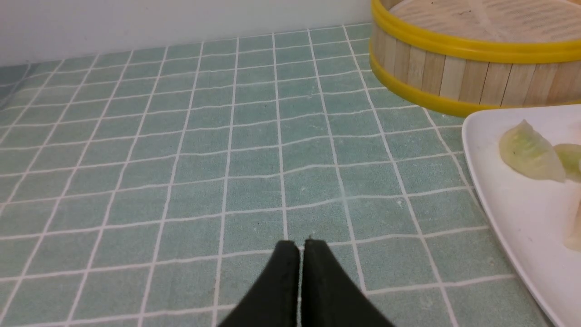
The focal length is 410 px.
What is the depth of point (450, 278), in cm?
26.1
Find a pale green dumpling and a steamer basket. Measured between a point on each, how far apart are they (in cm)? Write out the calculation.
Pale green dumpling: pixel (529, 156), depth ≈ 30.6 cm
Steamer basket: pixel (469, 56), depth ≈ 34.7 cm
Gap in the image plane ≈ 9.0 cm
Depth gap = 34.7 - 30.6 = 4.1 cm
Total distance = √(gap in the image plane² + depth gap²) = √(9.0² + 4.1²) = 9.9 cm
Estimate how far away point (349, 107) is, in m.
0.41
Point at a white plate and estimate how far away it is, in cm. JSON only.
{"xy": [529, 205], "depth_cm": 29.0}
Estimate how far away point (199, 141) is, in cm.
39.3
